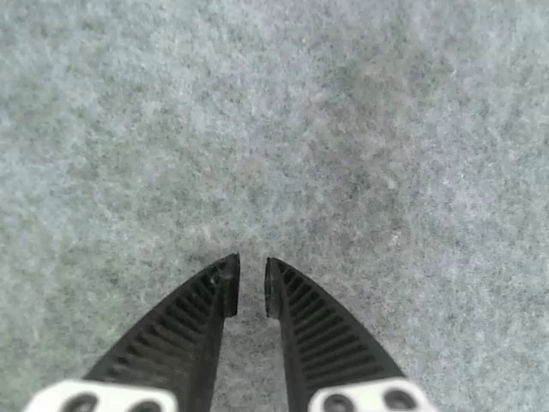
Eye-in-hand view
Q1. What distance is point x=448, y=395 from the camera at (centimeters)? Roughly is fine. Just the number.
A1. 15

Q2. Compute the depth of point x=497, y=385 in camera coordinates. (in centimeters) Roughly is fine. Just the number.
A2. 16

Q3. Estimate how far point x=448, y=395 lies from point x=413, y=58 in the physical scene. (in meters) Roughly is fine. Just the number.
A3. 0.13

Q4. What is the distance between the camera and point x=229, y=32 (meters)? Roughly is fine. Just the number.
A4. 0.13

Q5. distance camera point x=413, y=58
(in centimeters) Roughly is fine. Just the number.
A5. 15

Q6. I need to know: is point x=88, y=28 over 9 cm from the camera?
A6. Yes.

